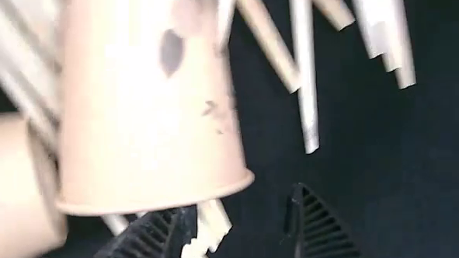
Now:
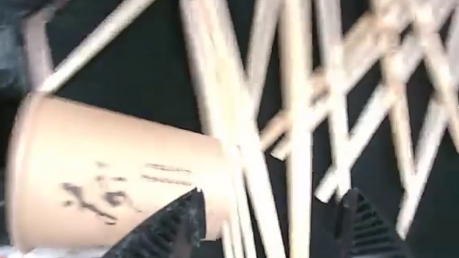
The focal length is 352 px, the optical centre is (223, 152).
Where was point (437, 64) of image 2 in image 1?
out of view
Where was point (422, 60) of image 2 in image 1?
out of view
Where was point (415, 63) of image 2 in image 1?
out of view
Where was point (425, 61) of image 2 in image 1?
out of view
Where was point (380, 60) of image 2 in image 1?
out of view
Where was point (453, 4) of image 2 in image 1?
out of view
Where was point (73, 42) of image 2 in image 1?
out of view
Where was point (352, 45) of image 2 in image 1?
out of view
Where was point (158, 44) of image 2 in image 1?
out of view
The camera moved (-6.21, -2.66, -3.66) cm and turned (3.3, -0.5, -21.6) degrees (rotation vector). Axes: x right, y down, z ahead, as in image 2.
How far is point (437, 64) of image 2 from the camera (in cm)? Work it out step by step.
Match in image 1: out of view, so can't triangulate
Depth by eye ≈ 22.4 cm
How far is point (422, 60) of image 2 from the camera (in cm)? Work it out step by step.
Match in image 1: out of view, so can't triangulate
Depth by eye ≈ 22.2 cm
